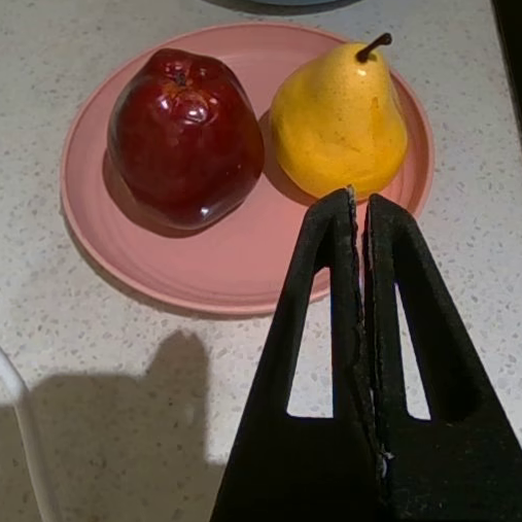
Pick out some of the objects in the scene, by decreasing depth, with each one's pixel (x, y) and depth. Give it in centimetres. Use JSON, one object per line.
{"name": "pink plate", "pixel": [237, 266], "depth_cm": 33.7}
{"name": "yellow pear", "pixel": [337, 120], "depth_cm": 31.3}
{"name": "red apple", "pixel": [185, 142], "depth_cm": 29.8}

